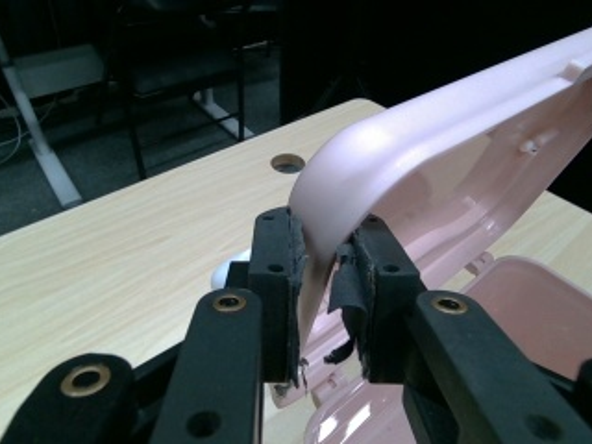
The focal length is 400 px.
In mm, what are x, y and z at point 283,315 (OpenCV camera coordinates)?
(-2, 18, 77)

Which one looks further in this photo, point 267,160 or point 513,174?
point 267,160

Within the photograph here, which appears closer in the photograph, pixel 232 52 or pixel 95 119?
pixel 232 52

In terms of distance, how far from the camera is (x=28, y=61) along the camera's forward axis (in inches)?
54.24

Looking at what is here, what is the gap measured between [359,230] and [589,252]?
0.507 m

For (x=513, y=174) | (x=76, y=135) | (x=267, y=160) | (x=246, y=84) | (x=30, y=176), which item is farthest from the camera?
(x=246, y=84)

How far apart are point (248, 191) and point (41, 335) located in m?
0.282

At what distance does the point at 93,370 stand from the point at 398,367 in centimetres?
5.5

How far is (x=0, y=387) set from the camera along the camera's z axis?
32.2 cm

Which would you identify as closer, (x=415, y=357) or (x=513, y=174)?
(x=415, y=357)

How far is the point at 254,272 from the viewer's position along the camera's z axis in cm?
7.6

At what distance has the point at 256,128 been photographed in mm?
1858

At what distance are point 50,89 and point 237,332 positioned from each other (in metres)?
1.747

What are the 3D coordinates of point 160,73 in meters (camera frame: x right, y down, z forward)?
(-0.434, -0.475, 1.257)

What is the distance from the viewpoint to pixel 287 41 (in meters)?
1.307

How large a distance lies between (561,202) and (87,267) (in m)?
0.596

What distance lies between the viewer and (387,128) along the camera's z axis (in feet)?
0.308

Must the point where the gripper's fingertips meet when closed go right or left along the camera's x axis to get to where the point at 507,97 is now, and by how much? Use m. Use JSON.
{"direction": "right", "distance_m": 0.052}

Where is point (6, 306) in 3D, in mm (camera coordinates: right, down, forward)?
(-283, 82, 379)

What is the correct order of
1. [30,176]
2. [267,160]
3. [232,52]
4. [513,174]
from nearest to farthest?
[513,174] → [267,160] → [232,52] → [30,176]

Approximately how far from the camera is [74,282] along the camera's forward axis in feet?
1.327

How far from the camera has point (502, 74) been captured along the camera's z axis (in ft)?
0.401

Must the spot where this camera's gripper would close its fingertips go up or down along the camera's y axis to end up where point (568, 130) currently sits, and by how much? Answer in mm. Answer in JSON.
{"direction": "up", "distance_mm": 58}

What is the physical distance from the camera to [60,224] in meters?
0.463

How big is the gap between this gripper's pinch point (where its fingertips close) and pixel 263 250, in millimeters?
31

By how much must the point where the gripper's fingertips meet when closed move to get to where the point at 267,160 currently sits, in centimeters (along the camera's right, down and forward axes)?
(-4.9, -9.7, 47.2)

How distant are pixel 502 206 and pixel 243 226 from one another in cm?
29.0
